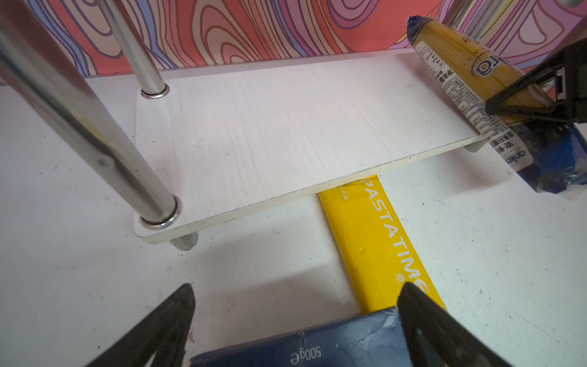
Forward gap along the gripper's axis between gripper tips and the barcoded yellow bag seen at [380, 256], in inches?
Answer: 3.4 in.
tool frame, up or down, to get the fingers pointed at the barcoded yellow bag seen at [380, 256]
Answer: Down.
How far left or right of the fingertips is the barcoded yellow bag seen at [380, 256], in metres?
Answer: Right: 0.087 m.
